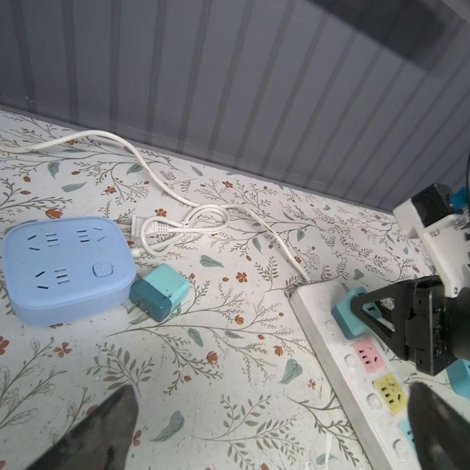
> If the blue square socket block seen at (464, 372) tows the teal plug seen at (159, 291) behind it, which way is the pair heading in the image, right or left?
right
> To drag the teal plug away from the blue square socket block seen at (464, 372), should I pull it leftward in the picture?
yes
